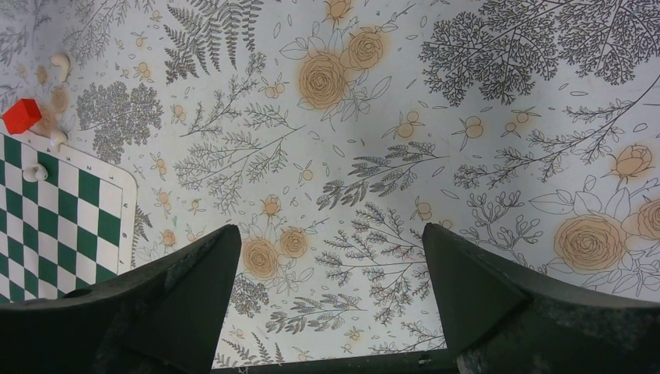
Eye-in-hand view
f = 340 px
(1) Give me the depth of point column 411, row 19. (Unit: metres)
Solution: 0.24 m
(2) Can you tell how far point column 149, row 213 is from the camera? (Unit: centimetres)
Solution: 37 cm
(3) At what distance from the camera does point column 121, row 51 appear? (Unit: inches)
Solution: 13 in
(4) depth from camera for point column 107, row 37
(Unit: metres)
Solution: 0.34 m
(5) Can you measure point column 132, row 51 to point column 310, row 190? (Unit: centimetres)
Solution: 24 cm
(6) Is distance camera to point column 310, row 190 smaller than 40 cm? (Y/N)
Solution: Y
